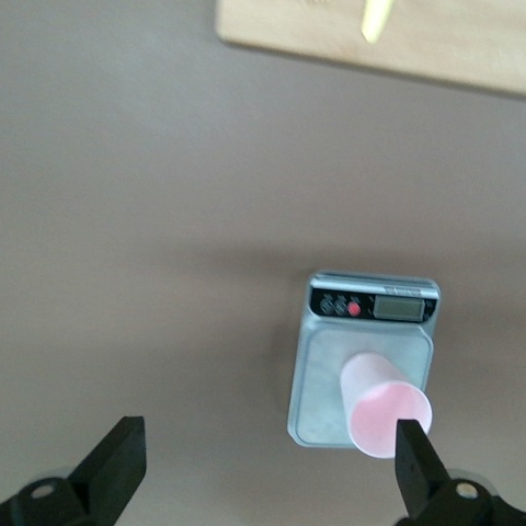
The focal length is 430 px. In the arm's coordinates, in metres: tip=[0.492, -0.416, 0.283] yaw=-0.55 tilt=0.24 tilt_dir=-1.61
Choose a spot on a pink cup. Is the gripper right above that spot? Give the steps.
Pink cup: at (379, 397)
Spot straight below the gripper: (255, 247)
Offset right in the picture ≈ 0.098 m
Offset up in the picture ≈ -0.108 m
Picture right, in the arm's axes = (cos(yaw), sin(yaw)) = (cos(-0.55), sin(-0.55)) = (0.853, -0.523)
Picture up, in the arm's axes = (-sin(yaw), cos(yaw)) = (0.523, 0.853)
Move = offset right × picture right + offset up × picture up = 0.098 × (0.853, -0.523) + (-0.108) × (0.523, 0.853) = (0.027, -0.143) m
Goal = tip + move = (0.492, -0.416) + (0.027, -0.143) = (0.519, -0.559) m
Length of the move = √(0.027² + (-0.143)²) = 0.146 m
Lined up (within 0.02 m)? 0.146 ≥ 0.02, so no
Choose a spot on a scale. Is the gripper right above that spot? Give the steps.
Scale: at (355, 312)
Spot straight below the gripper: (255, 247)
Offset right in the picture ≈ 0.102 m
Offset up in the picture ≈ -0.073 m
Picture right, in the arm's axes = (cos(yaw), sin(yaw)) = (cos(-0.55), sin(-0.55)) = (0.853, -0.523)
Picture up, in the arm's axes = (-sin(yaw), cos(yaw)) = (0.523, 0.853)
Move = offset right × picture right + offset up × picture up = 0.102 × (0.853, -0.523) + (-0.073) × (0.523, 0.853) = (0.049, -0.116) m
Goal = tip + move = (0.492, -0.416) + (0.049, -0.116) = (0.541, -0.532) m
Length of the move = √(0.049² + (-0.116)²) = 0.126 m
Lined up (within 0.02 m)? 0.126 ≥ 0.02, so no
